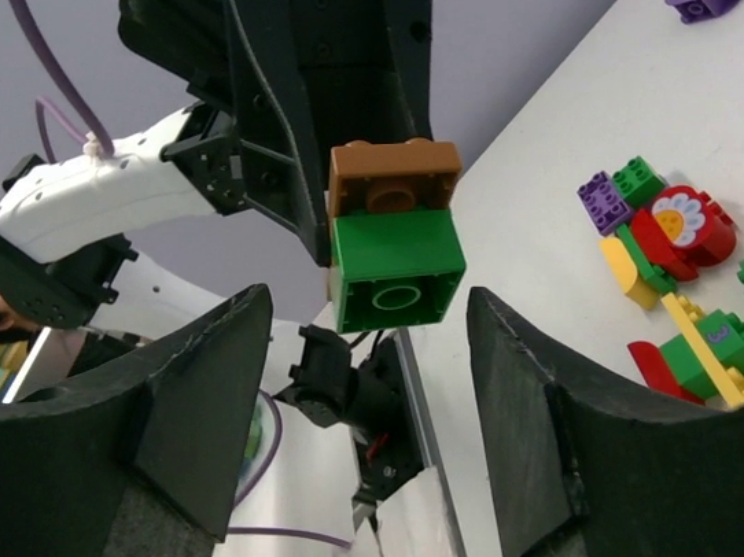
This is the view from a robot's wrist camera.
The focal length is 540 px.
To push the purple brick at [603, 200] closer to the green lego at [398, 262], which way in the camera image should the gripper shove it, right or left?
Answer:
Left
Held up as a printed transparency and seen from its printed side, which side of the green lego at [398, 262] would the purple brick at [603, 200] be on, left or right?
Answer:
Right
